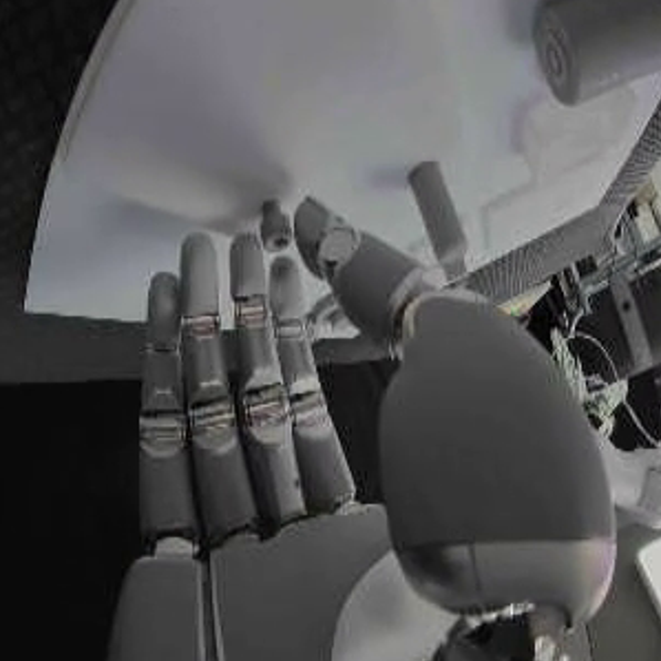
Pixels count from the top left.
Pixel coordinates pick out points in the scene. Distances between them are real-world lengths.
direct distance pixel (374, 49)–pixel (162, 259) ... 12.8 cm
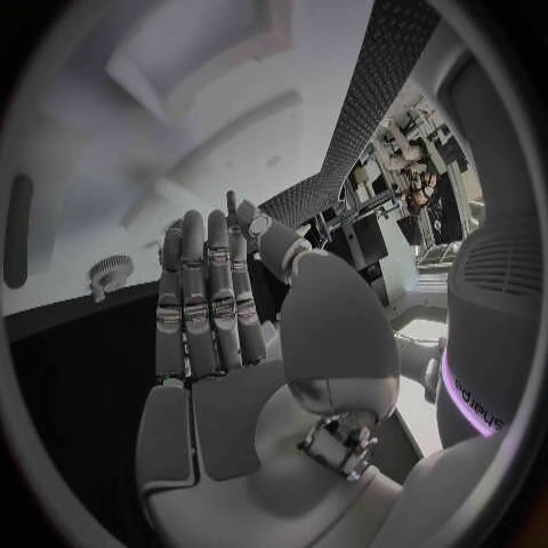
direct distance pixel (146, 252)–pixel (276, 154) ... 19.6 cm
